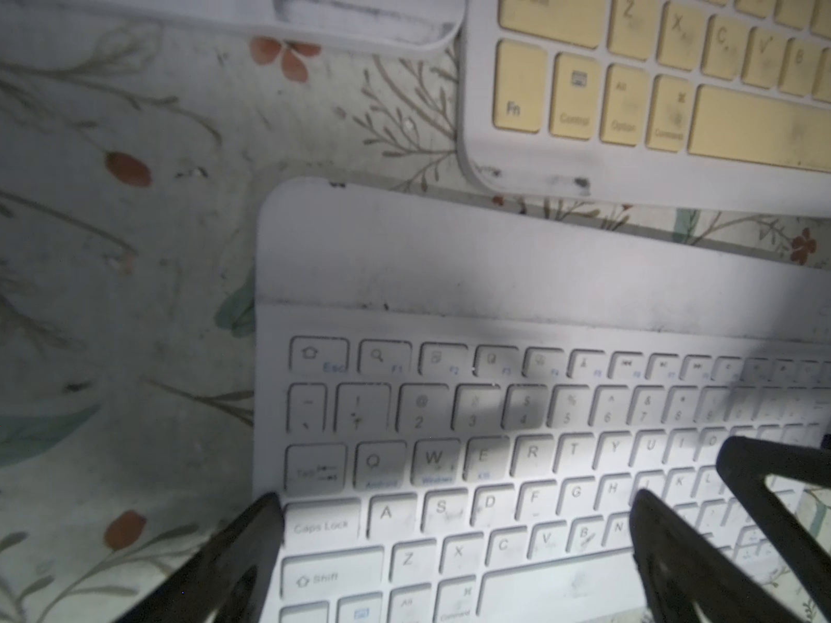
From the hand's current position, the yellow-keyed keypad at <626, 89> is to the right.
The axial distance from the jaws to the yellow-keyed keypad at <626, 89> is 5cm.
